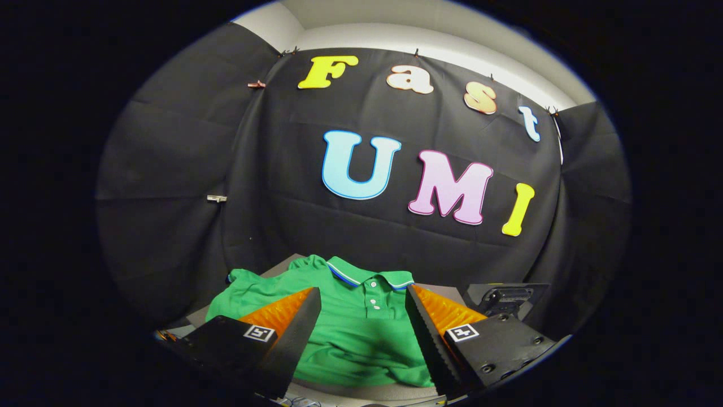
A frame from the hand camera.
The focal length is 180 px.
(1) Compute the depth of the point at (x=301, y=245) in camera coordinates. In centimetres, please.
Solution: Approximately 88.3 centimetres.
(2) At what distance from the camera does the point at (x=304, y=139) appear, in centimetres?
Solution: Roughly 82.2 centimetres.
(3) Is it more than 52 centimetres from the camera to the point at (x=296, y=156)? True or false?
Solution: true
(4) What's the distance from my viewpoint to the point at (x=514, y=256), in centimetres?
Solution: 76.4 centimetres or so.
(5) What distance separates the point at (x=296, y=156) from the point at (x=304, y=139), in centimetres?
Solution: Best guess: 10.9 centimetres.
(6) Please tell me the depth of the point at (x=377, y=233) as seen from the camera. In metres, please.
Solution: Its depth is about 0.828 metres.
